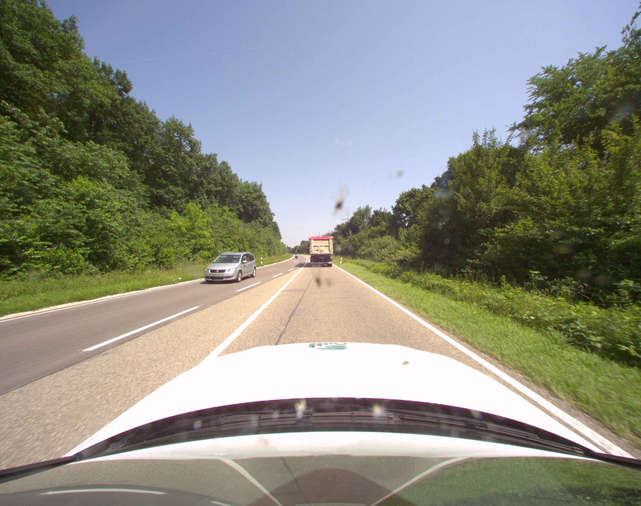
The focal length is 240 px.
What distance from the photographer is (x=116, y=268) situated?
46.4 feet

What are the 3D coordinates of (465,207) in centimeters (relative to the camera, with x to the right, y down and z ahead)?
(761, -236, 1248)

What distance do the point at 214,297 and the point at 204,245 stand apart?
17.3m

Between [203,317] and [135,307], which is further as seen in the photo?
[135,307]

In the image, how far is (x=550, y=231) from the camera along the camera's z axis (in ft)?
24.9

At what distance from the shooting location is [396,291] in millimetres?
8962

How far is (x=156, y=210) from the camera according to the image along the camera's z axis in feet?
106

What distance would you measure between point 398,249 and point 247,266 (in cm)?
1667

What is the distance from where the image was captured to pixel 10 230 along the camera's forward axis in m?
9.97

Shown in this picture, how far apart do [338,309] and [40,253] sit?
1288 cm

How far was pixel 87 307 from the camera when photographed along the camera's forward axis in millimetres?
7423

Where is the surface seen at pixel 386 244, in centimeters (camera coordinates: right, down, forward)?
(832, -104, 3021)

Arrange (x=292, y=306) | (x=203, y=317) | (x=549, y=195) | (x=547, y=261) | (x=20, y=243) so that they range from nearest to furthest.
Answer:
(x=203, y=317), (x=292, y=306), (x=547, y=261), (x=549, y=195), (x=20, y=243)

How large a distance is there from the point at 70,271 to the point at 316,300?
460 inches

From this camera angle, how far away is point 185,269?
17009 millimetres

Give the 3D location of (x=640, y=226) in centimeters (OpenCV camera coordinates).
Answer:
(886, -72, 648)

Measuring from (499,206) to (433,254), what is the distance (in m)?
4.79

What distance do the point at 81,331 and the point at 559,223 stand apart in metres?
14.7

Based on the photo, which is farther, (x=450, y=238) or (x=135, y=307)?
(x=450, y=238)

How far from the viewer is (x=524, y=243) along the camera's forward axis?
361 inches

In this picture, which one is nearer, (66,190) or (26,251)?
(26,251)

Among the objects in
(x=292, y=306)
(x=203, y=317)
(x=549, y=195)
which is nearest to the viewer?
(x=203, y=317)

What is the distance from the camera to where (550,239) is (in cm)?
800
